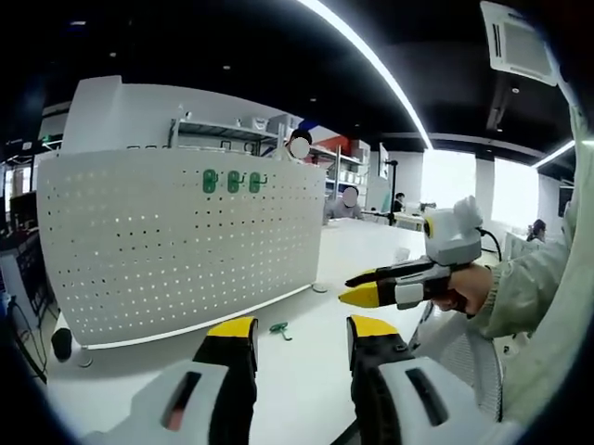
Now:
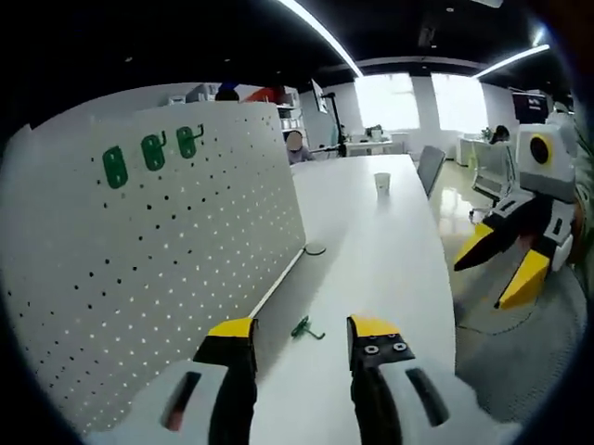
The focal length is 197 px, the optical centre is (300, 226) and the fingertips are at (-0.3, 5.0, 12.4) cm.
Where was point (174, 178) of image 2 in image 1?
[241, 201]
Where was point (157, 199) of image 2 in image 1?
[226, 209]
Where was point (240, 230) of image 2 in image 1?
[269, 250]
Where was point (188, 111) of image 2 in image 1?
[263, 164]
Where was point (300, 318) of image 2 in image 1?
[282, 324]
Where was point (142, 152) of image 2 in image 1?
[227, 179]
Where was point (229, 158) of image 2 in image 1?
[278, 202]
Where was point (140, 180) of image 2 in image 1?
[221, 194]
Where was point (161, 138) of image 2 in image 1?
[241, 176]
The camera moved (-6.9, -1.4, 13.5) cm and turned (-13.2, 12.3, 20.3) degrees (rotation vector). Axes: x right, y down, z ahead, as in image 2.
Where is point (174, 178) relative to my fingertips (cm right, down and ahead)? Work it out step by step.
Same point in image 1: (241, 201)
Lens distortion: too large to triangulate
Estimated depth ~ 20.0 cm
Right of the camera ~ -15.3 cm
Down from the camera ~ -5.9 cm
From the fingertips = (right, down, depth) - fingertips = (-15.3, -5.9, 20.0) - (-0.3, 5.0, 12.4) = (-15.0, -10.9, 7.6) cm
Is that point where the fingertips would close? no
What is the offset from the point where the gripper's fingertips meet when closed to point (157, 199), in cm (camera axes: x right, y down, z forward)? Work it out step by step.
Same point in image 1: (226, 209)
Lens distortion: too large to triangulate
Estimated depth ~ 18.1 cm
Right of the camera ~ -16.4 cm
Down from the camera ~ -3.1 cm
From the fingertips = (right, down, depth) - fingertips = (-16.4, -3.1, 18.1) - (-0.3, 5.0, 12.4) = (-16.1, -8.1, 5.7) cm
Is that point where the fingertips would close? no
